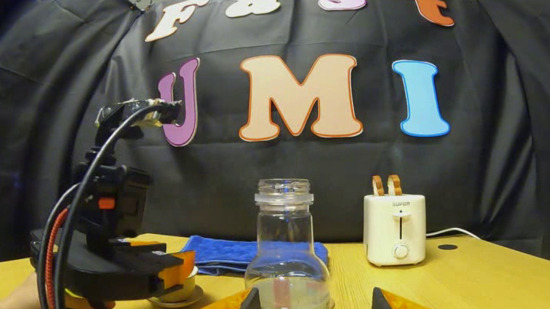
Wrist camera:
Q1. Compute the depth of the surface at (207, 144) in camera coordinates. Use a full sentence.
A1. The picture puts the surface at (207, 144) at a depth of 734 mm.

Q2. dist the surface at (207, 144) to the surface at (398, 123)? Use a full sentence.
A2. A straight line from the surface at (207, 144) to the surface at (398, 123) would be 599 mm long.

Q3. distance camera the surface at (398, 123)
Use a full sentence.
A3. The distance between the camera and the surface at (398, 123) comes out to 623 mm.

